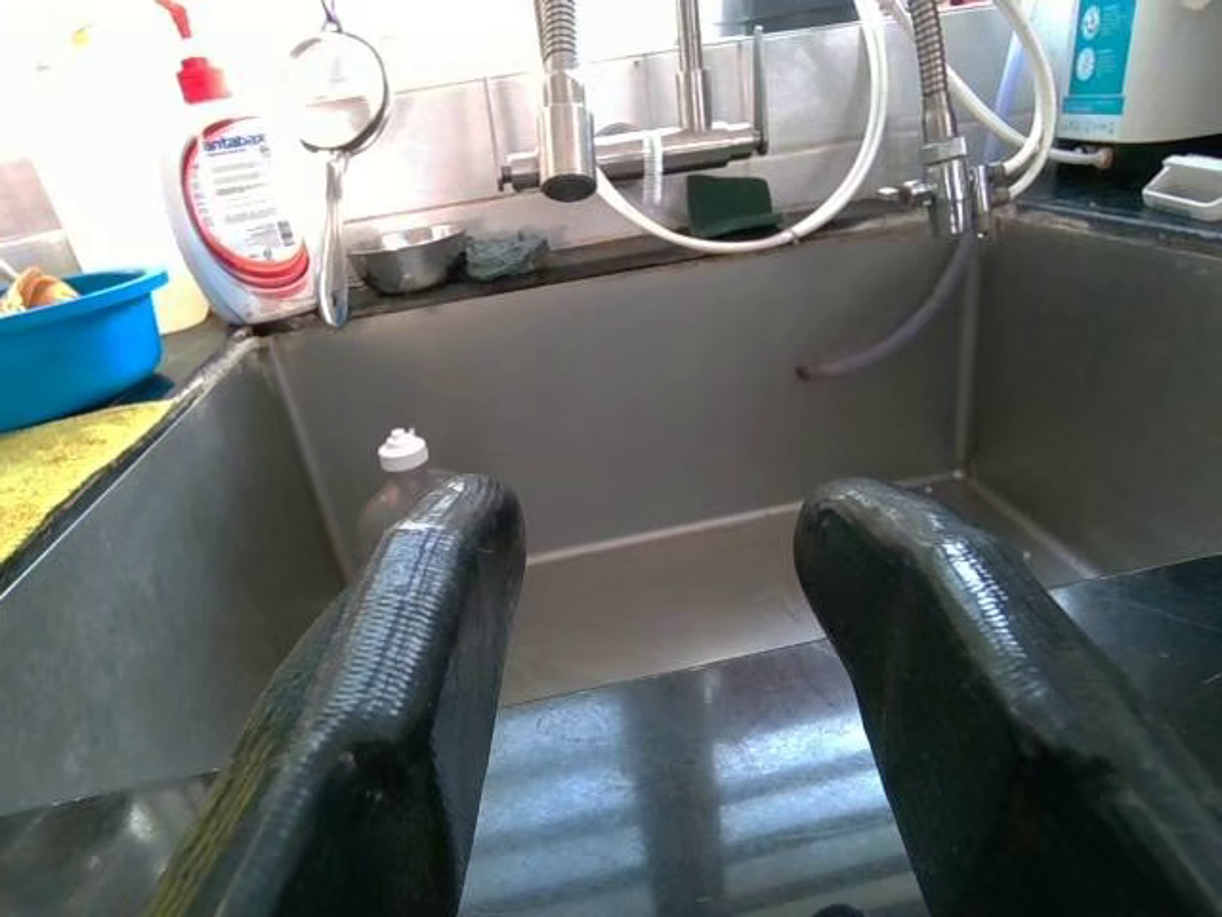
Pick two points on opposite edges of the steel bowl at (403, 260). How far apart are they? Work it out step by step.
Real span ≈ 7.1 cm
Endpoints: (355, 268), (463, 252)
Apparent span = √((463 − 355)² + (268 − 252)²) = 109 px
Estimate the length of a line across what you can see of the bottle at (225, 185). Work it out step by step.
Real span ≈ 7.2 cm
Endpoints: (167, 197), (288, 173)
Apparent span = √((288 − 167)² + (197 − 173)²) = 123 px
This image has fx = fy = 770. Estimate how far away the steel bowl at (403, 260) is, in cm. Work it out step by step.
Depth = focal length × real span ÷ apparent span = 770 × 7.1 ÷ 109 = 50.2 cm
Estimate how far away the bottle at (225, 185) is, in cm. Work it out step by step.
Depth = focal length × real span ÷ apparent span = 770 × 7.2 ÷ 123 = 45.1 cm
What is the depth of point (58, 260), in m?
0.502
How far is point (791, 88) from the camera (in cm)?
54.9
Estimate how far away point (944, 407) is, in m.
0.607
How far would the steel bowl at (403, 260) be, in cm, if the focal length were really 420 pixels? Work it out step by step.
Depth = focal length × real span ÷ apparent span = 420 × 7.1 ÷ 109 = 27.4 cm
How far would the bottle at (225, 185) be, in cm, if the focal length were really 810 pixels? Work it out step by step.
Depth = focal length × real span ÷ apparent span = 810 × 7.2 ÷ 123 = 47.4 cm
